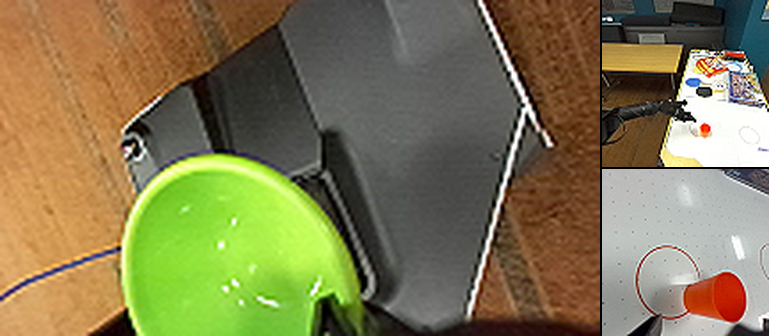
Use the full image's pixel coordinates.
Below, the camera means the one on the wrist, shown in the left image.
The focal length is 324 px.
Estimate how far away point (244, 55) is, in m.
0.541
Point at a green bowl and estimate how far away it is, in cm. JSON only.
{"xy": [234, 241], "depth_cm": 15.9}
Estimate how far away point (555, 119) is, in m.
0.557
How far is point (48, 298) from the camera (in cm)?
150.9
